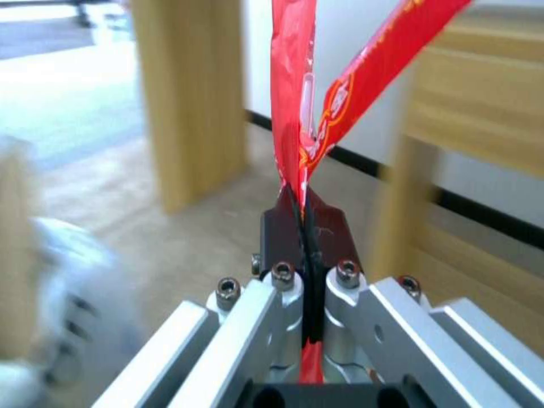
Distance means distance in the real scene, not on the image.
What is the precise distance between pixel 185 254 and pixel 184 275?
0.231 feet

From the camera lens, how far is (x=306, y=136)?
0.440ft

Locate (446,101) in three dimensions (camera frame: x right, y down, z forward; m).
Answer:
(0.166, -0.074, 0.262)

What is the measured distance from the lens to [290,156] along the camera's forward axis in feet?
0.452

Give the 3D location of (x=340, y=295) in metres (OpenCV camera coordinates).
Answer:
(0.022, 0.022, 0.088)

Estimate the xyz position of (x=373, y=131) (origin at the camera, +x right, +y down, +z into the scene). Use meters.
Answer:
(0.407, -0.221, 1.119)

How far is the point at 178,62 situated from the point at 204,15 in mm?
149

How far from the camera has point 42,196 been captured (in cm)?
106.7

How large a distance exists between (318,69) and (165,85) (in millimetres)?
645

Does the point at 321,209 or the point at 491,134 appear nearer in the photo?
the point at 321,209

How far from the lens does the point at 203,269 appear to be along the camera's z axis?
852 mm

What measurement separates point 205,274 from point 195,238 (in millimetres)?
141

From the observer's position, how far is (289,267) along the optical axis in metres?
0.095

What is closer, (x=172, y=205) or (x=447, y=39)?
(x=447, y=39)

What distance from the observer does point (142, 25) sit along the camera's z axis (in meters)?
0.756

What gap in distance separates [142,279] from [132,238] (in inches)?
6.41

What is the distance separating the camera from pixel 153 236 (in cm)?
94.3

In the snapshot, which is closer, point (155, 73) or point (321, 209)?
point (321, 209)

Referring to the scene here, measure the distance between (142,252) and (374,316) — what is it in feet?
3.076

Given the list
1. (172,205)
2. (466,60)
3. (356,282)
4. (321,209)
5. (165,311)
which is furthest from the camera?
(172,205)

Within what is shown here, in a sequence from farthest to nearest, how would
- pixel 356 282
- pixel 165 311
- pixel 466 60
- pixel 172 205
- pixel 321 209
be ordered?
pixel 172 205 → pixel 165 311 → pixel 466 60 → pixel 321 209 → pixel 356 282

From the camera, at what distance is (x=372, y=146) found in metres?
1.141

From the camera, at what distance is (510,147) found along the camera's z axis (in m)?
0.231
